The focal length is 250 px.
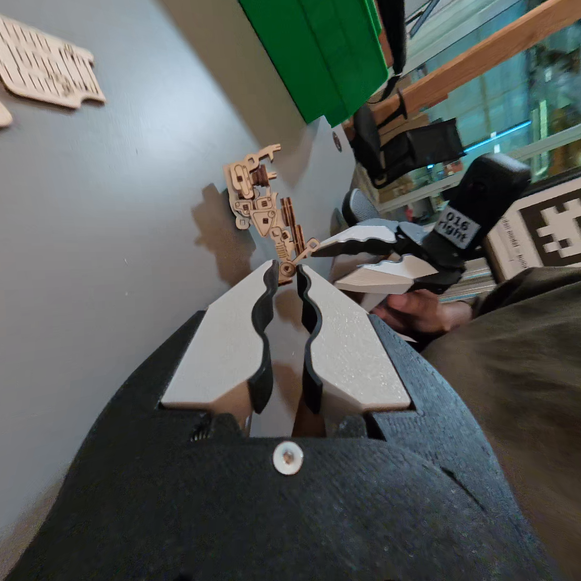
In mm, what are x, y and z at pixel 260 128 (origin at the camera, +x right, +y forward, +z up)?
(-28, 225, 147)

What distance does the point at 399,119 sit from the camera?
315.6 cm

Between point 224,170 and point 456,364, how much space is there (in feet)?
0.83

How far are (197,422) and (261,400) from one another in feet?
0.07

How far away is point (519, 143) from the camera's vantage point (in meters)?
4.01

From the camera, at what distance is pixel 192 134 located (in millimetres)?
157

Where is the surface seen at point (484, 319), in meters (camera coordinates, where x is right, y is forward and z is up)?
(0.209, 0.269, -0.031)

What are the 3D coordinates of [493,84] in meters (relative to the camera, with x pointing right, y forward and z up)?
(3.637, 4.414, 3.691)

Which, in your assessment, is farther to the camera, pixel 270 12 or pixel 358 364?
pixel 270 12

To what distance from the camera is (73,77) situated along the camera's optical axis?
105 mm

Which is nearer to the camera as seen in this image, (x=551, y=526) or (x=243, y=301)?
(x=243, y=301)

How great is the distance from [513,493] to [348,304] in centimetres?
17.1

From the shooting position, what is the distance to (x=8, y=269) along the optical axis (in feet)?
0.27

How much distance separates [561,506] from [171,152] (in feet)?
0.99

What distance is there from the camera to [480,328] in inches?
10.14

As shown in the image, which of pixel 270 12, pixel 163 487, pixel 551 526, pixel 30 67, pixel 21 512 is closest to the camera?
pixel 163 487

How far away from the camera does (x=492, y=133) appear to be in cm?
438.8

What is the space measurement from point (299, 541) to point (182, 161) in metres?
0.17

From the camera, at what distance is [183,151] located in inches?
5.83

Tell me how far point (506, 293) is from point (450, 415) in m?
0.33

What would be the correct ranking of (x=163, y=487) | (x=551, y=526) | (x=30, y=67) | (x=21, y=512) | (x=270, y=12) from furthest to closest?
(x=270, y=12), (x=551, y=526), (x=30, y=67), (x=21, y=512), (x=163, y=487)

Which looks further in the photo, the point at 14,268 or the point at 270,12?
the point at 270,12

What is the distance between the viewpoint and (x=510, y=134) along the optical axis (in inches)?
163.26
